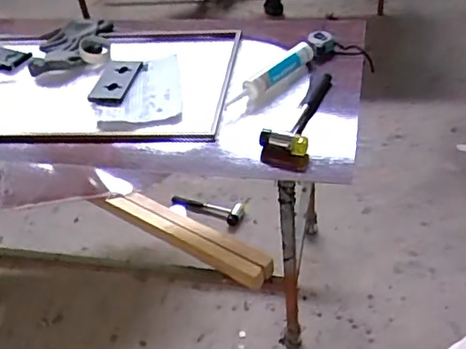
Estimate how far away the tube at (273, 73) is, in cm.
132.5
